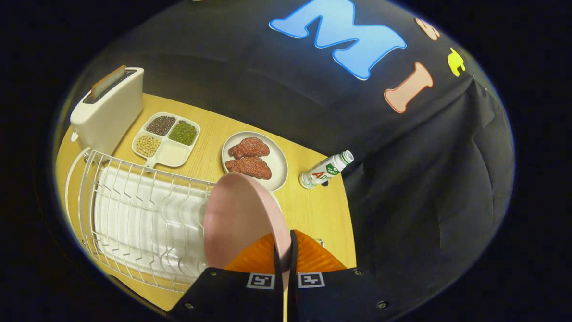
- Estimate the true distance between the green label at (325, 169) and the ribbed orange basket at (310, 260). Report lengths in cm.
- approx. 37.1 centimetres
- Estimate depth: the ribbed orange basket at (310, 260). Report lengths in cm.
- approx. 8.4 centimetres
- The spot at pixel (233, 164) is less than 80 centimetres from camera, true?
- yep
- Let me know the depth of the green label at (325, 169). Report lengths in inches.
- approx. 17.3 inches
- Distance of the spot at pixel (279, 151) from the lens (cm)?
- approx. 51.6 centimetres
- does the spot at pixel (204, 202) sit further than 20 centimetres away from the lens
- yep
